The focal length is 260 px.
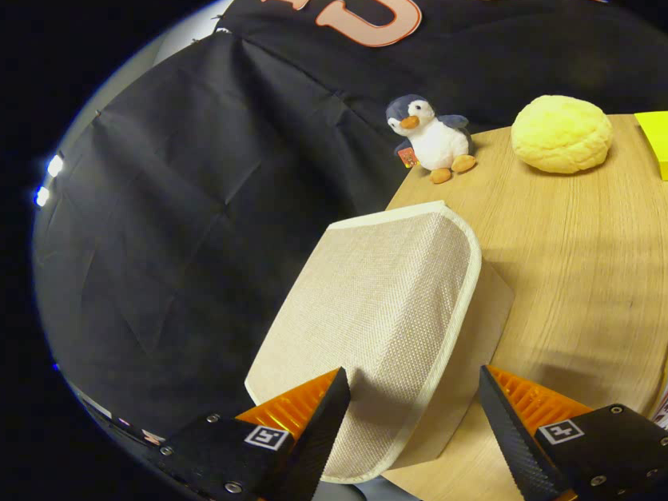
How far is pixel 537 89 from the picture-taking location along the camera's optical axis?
0.37 metres

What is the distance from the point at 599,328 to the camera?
0.500ft

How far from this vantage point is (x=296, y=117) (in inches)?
32.28

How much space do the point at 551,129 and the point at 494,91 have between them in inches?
14.69

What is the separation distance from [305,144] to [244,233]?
16.04 inches

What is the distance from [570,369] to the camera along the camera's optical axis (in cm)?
15.6

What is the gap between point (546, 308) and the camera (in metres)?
0.22

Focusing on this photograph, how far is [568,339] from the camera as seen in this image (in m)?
0.18

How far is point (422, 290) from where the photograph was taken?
162mm

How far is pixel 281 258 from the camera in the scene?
87.8cm

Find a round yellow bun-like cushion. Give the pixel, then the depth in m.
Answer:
(562, 133), 0.226 m

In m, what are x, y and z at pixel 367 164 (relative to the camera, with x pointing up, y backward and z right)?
(0.356, -0.895, 0.103)

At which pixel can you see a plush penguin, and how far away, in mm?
(432, 138), 476 mm

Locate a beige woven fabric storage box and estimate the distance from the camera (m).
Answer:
(378, 320), 0.170 m

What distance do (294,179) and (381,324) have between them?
80.7cm

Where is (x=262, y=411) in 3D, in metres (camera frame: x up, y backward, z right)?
(-0.084, -0.100, -0.041)

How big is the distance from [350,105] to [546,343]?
3.118 ft

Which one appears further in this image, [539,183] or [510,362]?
[539,183]

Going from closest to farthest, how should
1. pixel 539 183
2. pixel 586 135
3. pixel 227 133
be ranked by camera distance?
1. pixel 586 135
2. pixel 539 183
3. pixel 227 133

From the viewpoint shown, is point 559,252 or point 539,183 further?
point 539,183
